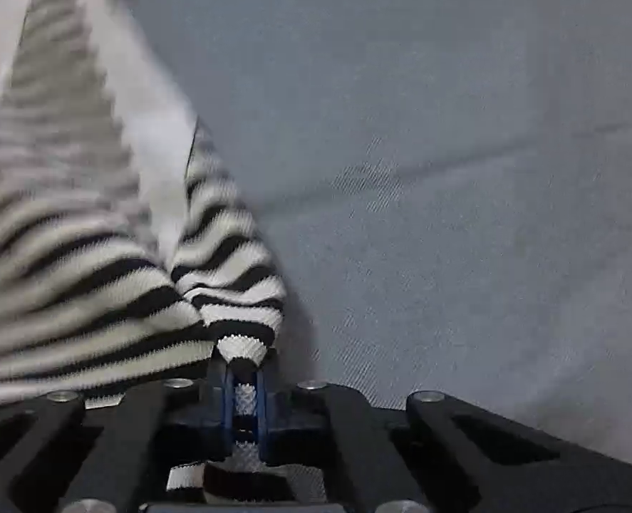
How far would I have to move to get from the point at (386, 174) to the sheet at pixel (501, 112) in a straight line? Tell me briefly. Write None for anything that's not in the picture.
About 6.7 cm.

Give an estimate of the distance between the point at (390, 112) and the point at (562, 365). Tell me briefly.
That's roughly 13.1 cm.

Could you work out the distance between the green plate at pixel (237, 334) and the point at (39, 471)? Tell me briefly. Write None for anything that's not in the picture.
None

